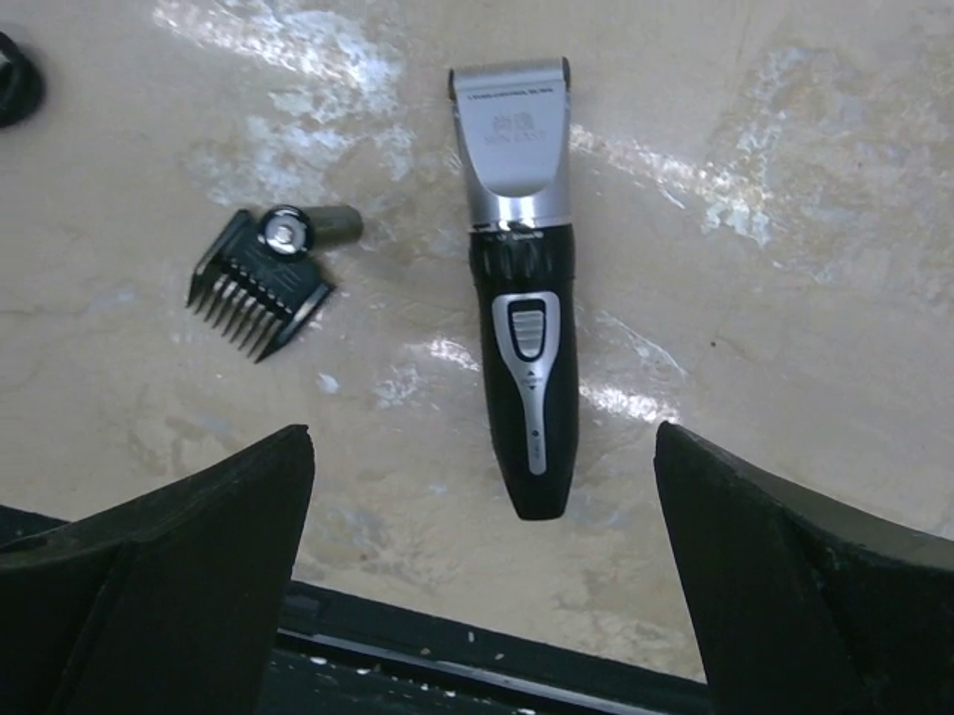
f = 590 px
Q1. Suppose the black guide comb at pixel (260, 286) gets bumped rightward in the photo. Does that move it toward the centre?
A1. Yes

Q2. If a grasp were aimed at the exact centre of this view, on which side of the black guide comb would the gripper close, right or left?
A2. Right

